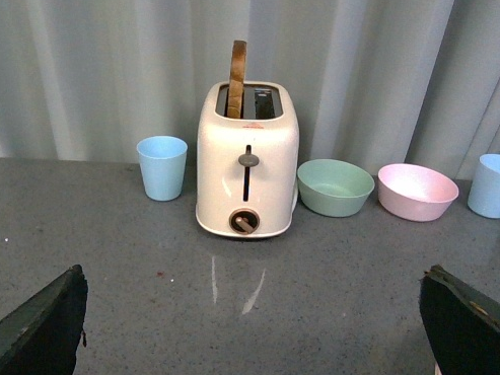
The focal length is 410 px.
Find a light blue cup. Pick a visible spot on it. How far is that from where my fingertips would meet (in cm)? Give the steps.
Where the fingertips would meet: pixel (250, 280), depth ≈ 10.2 cm
Light blue cup: pixel (158, 179), depth ≈ 61.8 cm
Forward = object depth - fingertip depth = 61.8 - 10.2 = 51.6 cm
Right of the fingertips ≈ -9.5 cm
Down from the fingertips ≈ -4.5 cm
Total distance = √(forward² + right² + down²) = √(51.6² + (-9.5)² + (-4.5)²) = 52.7 cm
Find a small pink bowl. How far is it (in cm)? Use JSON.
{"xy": [420, 183], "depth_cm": 67.8}
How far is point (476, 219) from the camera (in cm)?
62.7
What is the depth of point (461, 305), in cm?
8.4
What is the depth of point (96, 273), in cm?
50.0
